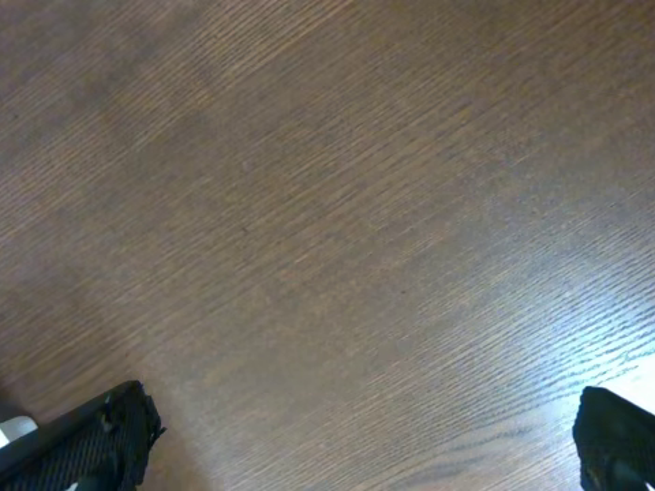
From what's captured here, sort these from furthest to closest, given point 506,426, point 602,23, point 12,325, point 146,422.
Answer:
point 12,325 > point 506,426 > point 602,23 > point 146,422

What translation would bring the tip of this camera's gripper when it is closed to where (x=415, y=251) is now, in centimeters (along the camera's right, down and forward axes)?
(4.6, -3.1, 16.9)

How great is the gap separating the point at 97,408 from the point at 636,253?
10.95 inches

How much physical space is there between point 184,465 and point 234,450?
0.04m

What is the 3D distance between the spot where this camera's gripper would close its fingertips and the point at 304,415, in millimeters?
206

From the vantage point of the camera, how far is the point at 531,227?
0.829ft

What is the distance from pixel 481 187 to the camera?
0.25 metres

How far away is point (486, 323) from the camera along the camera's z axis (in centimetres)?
26.3

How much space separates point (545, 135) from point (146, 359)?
0.926 feet

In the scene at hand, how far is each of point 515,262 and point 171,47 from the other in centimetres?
24.1

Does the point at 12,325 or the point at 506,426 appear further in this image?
the point at 12,325

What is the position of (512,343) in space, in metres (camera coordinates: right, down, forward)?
(0.113, 0.060, 0.263)

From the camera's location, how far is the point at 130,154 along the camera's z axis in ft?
0.92

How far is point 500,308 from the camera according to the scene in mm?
261

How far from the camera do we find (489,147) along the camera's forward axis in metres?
0.25

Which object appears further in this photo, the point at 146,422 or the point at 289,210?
the point at 289,210

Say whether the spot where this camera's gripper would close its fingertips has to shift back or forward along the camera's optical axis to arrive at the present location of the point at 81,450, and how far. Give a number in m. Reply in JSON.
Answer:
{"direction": "back", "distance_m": 0.020}

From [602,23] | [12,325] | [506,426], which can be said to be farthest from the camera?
[12,325]

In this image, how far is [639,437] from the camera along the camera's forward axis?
2.75 inches

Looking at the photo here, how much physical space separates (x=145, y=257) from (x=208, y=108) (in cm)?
10.0

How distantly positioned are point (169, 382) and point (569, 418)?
0.836 ft

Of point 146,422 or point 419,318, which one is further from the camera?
point 419,318

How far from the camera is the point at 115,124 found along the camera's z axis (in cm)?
27.9

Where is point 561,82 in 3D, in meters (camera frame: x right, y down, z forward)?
(0.133, -0.093, 0.240)

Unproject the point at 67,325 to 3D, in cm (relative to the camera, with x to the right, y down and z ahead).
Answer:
(-16.8, 5.2, 29.9)

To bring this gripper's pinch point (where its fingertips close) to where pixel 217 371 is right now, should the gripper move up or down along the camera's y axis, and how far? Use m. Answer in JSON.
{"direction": "down", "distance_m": 0.046}

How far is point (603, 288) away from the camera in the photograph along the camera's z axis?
0.25 metres
